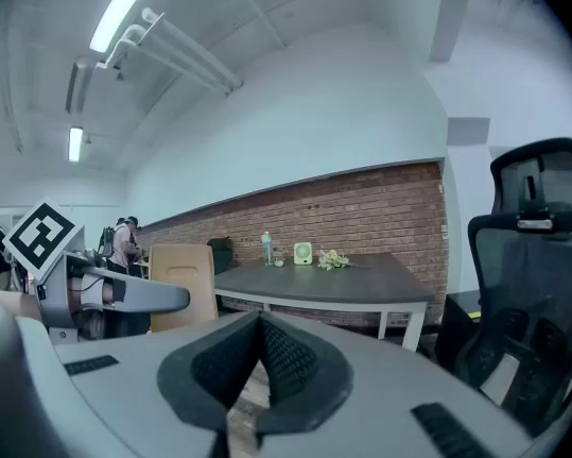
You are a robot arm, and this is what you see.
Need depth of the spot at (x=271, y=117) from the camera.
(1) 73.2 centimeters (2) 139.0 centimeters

2

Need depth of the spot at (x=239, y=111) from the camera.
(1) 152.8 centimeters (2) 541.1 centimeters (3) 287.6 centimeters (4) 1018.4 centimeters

1

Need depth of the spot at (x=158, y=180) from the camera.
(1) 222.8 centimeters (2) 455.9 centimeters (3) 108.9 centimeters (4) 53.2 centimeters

1

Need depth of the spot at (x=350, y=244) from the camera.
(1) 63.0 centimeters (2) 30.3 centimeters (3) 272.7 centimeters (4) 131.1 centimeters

4

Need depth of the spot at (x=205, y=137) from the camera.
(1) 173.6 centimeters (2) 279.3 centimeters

1

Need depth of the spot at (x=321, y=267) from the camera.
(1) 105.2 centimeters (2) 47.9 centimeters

1

